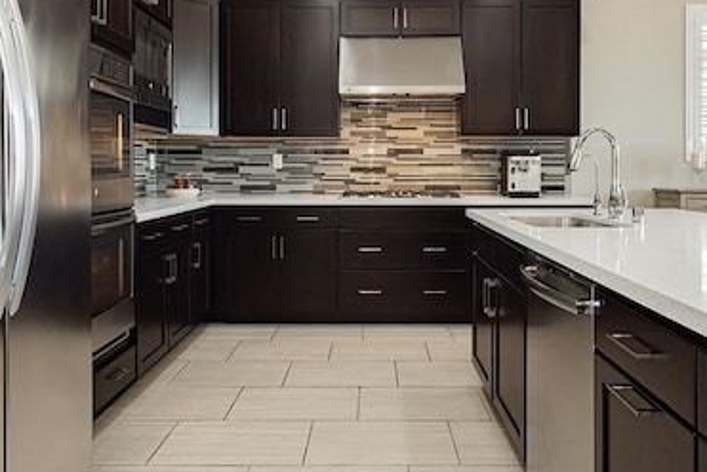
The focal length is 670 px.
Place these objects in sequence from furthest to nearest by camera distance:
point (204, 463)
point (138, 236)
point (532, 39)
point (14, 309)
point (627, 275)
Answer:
1. point (532, 39)
2. point (138, 236)
3. point (204, 463)
4. point (14, 309)
5. point (627, 275)

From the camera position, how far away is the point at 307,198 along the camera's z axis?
16.0ft

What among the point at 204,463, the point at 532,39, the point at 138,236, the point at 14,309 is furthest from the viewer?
the point at 532,39

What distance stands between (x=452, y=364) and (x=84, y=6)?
2.63 metres

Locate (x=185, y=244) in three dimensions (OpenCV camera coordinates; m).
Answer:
(-1.01, 0.04, 4.11)

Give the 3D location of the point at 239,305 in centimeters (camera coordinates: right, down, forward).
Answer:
(-79, 48, 479)

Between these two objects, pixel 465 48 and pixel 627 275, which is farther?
pixel 465 48

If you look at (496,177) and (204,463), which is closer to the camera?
(204,463)

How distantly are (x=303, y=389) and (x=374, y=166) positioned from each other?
7.65 feet

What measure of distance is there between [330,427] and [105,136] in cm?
152

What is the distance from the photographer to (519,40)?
15.6 feet

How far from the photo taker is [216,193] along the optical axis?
5327 millimetres

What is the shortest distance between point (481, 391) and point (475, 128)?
7.20 feet

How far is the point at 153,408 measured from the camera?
10.4ft

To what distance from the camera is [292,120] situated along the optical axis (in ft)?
16.1

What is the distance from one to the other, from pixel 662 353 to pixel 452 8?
406cm

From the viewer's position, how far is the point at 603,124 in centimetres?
518

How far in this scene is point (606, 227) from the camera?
247cm

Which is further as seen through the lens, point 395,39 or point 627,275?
point 395,39

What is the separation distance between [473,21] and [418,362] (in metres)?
2.50

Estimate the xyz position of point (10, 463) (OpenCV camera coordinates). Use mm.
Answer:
(-817, 540, 1687)

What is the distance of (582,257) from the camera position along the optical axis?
154cm

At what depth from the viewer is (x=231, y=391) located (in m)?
3.42
